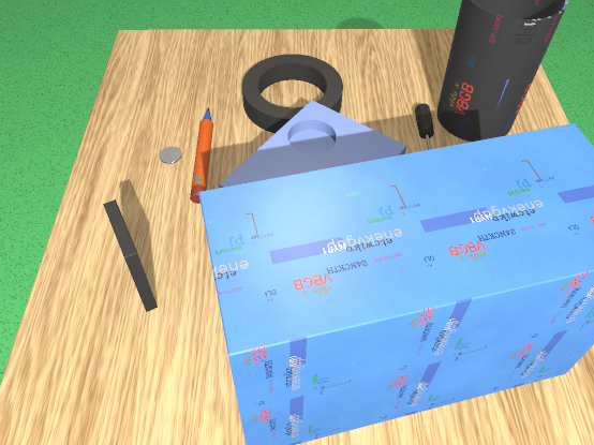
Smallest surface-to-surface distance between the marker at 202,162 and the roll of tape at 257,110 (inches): 1.5 inches
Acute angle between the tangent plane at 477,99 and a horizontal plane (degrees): 88°
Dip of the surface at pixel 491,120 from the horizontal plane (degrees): 88°
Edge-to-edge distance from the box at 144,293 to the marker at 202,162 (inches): 2.9 inches
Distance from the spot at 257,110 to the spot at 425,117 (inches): 6.9 inches
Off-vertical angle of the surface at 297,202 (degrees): 90°
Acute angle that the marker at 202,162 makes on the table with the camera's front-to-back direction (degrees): 2°
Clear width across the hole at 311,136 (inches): 1.7 inches
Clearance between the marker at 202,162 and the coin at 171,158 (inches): 0.6 inches
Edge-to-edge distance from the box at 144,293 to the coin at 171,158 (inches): 4.4 inches
